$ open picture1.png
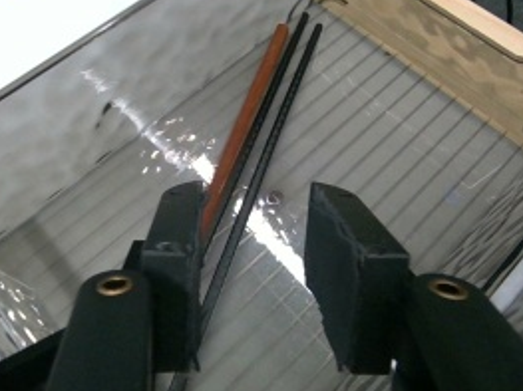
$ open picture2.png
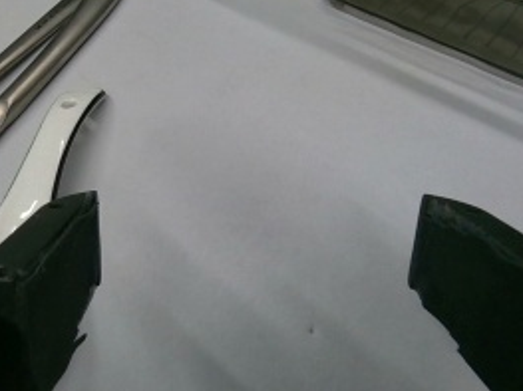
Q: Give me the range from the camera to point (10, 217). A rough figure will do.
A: 13 cm
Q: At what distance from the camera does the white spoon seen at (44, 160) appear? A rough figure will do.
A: 14 cm
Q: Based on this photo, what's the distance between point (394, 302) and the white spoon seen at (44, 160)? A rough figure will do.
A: 12 cm
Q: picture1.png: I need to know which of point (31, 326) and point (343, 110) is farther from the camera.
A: point (343, 110)
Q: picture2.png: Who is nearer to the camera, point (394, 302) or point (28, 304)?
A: point (28, 304)
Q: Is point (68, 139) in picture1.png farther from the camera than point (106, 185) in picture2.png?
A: yes
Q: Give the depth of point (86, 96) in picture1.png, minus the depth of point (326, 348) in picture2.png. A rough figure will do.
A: 5 cm
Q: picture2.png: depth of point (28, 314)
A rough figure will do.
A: 6 cm
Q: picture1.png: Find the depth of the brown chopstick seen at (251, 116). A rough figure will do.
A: 23 cm
